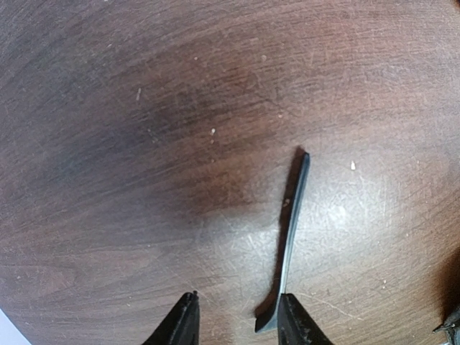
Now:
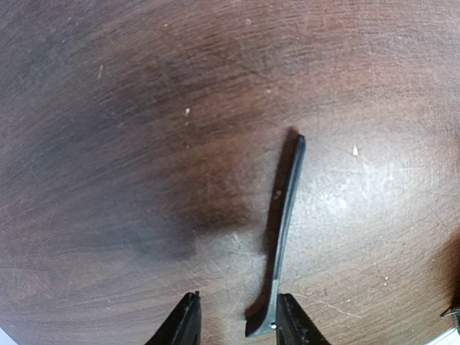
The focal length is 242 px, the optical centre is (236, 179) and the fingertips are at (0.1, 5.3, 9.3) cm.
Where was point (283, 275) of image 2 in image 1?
[291, 274]
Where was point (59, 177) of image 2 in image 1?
[95, 182]
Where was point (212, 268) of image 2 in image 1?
[228, 267]
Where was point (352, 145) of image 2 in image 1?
[350, 161]
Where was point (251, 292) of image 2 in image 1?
[261, 290]
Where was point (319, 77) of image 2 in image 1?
[322, 104]
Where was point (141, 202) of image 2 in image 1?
[170, 206]
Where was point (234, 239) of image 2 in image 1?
[248, 241]
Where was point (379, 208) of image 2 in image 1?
[376, 216]
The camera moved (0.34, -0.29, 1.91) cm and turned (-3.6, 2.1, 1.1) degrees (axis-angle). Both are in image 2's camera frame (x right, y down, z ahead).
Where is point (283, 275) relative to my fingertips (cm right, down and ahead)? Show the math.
Same point in image 1: (291, 274)
Lens distortion: too large to triangulate
Estimated depth ≈ 11.8 cm
Right of the camera ≈ 2.5 cm
Down from the camera ≈ 5.0 cm
From the fingertips = (right, down, depth) - fingertips = (2.5, 5.0, 11.8) - (0.1, 5.3, 9.3) = (2.4, -0.3, 2.5) cm
Between the fingers? no
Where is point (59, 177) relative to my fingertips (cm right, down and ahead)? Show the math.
Same point in image 1: (95, 182)
Lens distortion: too large to triangulate
Estimated depth ≈ 9.3 cm
Right of the camera ≈ -8.3 cm
Down from the camera ≈ -0.1 cm
From the fingertips = (right, down, depth) - fingertips = (-8.3, -0.1, 9.3) - (0.1, 5.3, 9.3) = (-8.4, -5.4, 0.0) cm
Between the fingers? no
